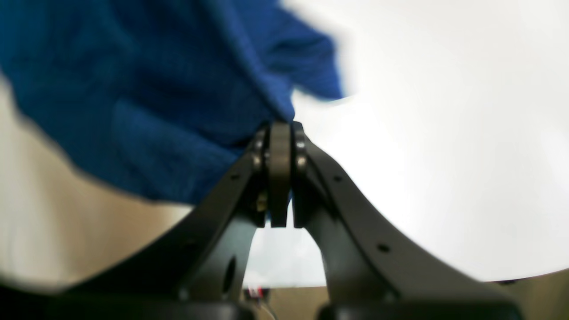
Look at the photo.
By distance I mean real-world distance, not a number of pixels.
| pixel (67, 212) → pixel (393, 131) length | 34.1 cm |
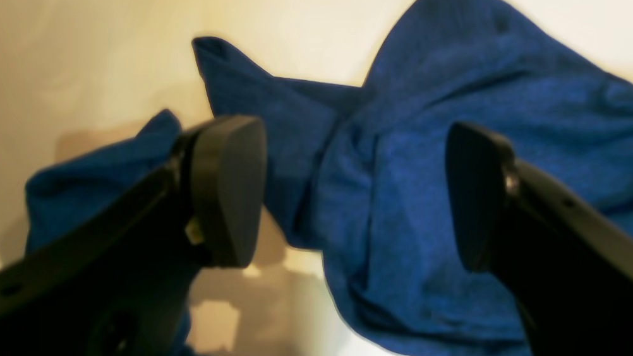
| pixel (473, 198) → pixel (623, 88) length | 18.2 cm |
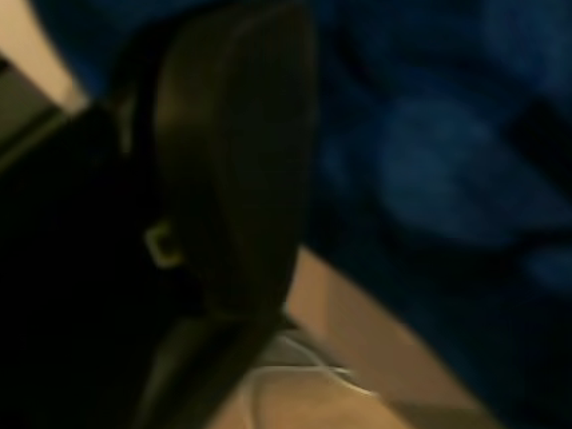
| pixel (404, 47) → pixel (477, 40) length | 1.3 cm |
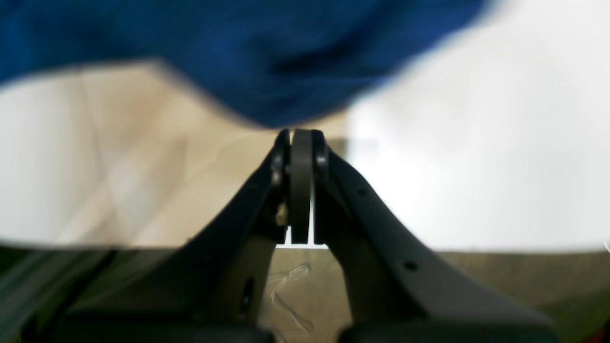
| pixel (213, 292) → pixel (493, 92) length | 15.3 cm |
